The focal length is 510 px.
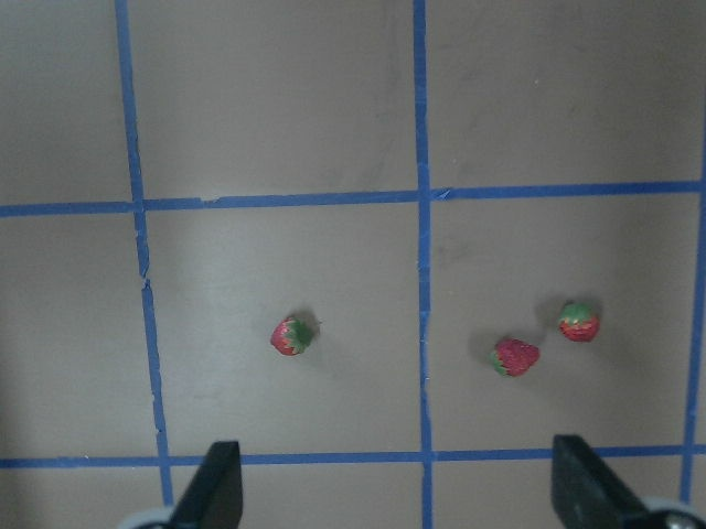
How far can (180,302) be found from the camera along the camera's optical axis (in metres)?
0.452

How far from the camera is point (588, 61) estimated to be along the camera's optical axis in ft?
1.346

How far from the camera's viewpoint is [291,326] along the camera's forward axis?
1.421 ft

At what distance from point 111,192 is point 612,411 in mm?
481

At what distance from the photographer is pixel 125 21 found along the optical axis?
414 millimetres

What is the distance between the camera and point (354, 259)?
442 millimetres

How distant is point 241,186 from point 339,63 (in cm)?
13.0

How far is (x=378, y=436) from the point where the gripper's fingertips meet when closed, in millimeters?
325

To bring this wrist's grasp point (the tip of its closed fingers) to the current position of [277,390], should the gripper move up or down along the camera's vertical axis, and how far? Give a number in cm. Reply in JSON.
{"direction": "down", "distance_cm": 5.5}

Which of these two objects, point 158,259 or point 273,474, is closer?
point 158,259

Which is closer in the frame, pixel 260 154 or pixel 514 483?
pixel 260 154

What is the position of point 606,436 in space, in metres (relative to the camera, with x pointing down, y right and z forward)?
(0.156, 0.229, 0.464)

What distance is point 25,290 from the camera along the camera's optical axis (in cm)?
45.2

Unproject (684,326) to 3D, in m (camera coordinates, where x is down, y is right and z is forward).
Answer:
(0.053, 0.288, 0.445)

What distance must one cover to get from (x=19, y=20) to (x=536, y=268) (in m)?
0.476

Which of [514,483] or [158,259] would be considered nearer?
[158,259]

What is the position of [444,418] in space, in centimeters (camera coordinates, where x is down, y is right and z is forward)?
(13.8, 8.1, 46.5)

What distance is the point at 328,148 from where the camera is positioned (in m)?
0.427

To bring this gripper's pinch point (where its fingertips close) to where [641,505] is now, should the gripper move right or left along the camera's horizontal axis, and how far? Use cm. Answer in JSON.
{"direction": "right", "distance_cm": 5.1}

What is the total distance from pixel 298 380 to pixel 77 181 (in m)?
0.257

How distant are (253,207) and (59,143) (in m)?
0.171

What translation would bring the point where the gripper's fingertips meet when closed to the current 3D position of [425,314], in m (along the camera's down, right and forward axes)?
(-0.015, 0.050, 0.289)

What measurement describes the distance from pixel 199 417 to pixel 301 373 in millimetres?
105

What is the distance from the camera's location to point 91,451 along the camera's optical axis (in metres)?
0.478

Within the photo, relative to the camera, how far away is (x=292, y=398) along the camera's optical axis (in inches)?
18.32
